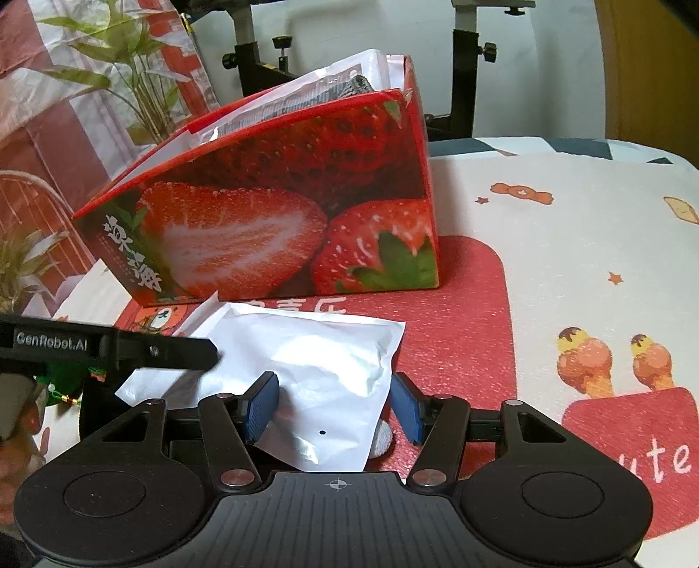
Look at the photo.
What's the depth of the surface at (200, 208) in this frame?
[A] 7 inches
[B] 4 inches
A
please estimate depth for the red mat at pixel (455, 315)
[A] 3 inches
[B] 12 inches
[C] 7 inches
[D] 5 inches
C
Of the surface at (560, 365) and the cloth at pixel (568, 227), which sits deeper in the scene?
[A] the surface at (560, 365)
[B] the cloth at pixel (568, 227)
B
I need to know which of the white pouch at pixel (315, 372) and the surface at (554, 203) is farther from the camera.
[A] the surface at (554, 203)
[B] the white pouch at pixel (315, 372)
A
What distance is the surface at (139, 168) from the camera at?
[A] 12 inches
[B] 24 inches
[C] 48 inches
A
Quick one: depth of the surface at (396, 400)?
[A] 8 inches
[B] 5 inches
B
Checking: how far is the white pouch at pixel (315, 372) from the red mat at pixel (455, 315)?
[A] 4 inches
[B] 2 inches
A
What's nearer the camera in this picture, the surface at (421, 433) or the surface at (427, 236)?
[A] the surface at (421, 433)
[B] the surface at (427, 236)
A
